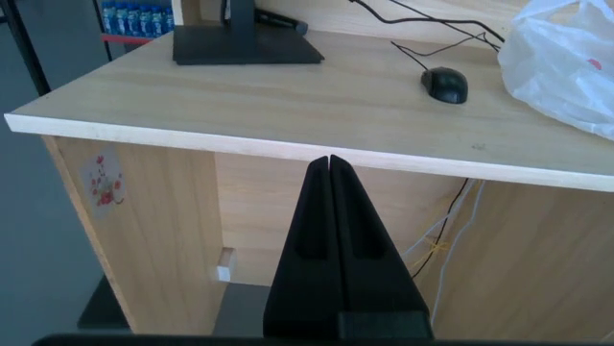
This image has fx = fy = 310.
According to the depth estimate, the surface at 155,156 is 53.7 centimeters from the camera.
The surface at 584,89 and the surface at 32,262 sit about 165.4 centimeters from each other.
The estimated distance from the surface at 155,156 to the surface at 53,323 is 96.1 centimeters.
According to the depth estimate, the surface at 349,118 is 35.6 centimeters from the camera.
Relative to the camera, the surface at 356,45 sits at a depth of 60.7 centimeters.
